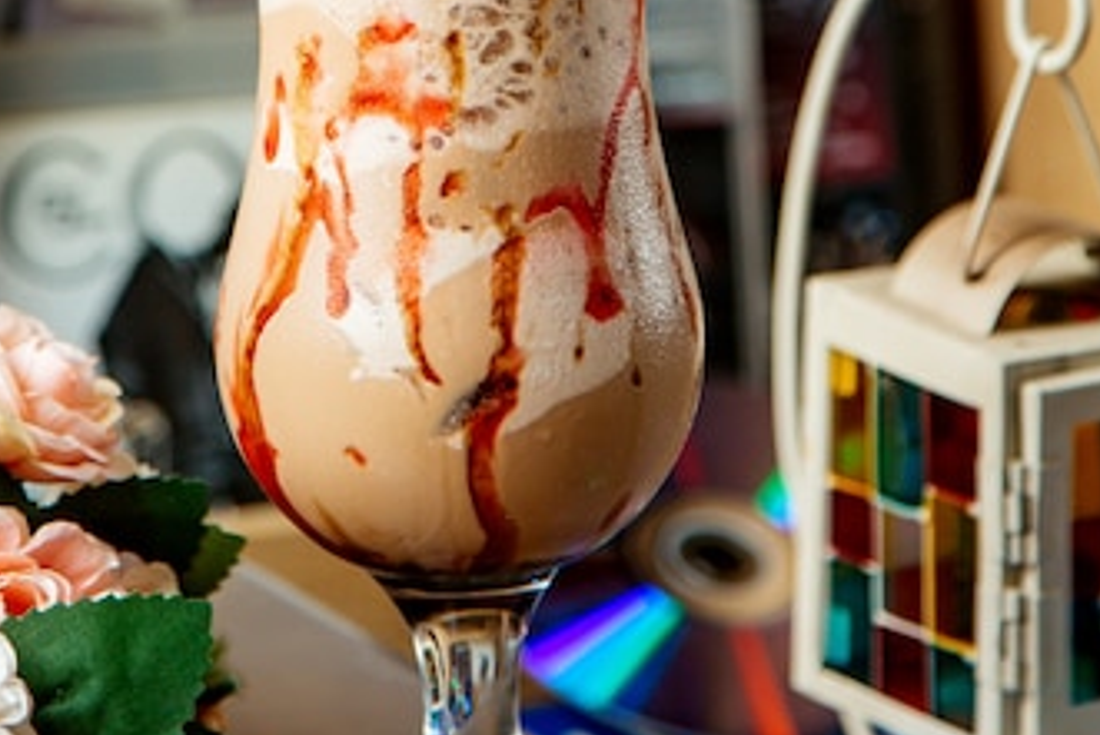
(1) Say how far the iridescent dvd disc at pixel column 689, row 606 is from the white decorative lantern at pixel column 1008, row 443.
A. 141.8 cm
B. 68.8 cm
C. 33.4 cm
Solution: C.
(2) The iridescent dvd disc at pixel column 689, row 606 vs the white decorative lantern at pixel column 1008, row 443, which is nearer the lens?
A. the iridescent dvd disc
B. the white decorative lantern
Solution: B.
(3) What's the depth to the iced coffee drink at pixel column 460, row 261?
A. 81.2 cm
B. 23.6 cm
C. 35.6 cm
D. 53.8 cm
Solution: A.
